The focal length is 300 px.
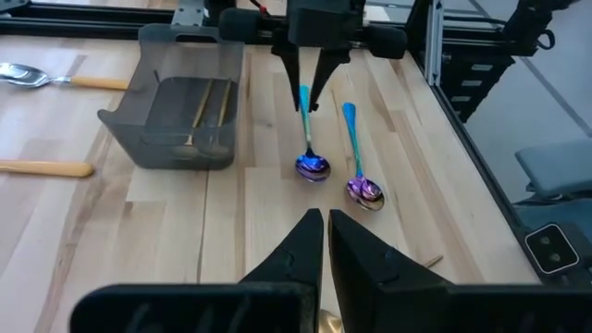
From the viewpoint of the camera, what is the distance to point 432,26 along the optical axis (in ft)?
1.701

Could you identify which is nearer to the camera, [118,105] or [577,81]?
[118,105]

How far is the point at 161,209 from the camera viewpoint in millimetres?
328

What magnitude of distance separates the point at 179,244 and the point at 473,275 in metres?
0.313

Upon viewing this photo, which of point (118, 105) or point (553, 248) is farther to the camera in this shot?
point (118, 105)

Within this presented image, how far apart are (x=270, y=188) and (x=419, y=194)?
18.8 cm

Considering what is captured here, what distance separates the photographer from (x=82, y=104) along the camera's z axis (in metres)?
0.408

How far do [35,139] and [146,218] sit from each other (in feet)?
0.625

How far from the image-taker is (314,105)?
35.4cm

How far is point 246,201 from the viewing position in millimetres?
346

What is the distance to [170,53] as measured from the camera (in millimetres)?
448

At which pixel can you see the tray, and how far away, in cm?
(190, 106), 42.9 cm

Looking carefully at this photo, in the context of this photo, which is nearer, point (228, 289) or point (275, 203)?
point (228, 289)

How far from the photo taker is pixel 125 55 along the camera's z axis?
0.482 metres

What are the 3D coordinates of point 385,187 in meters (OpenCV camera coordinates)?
(0.110, 0.023, 0.381)

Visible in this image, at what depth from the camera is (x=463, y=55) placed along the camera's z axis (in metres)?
0.602

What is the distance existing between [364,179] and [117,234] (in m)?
0.280

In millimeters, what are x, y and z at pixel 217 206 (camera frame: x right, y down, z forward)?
(-91, 42, 338)
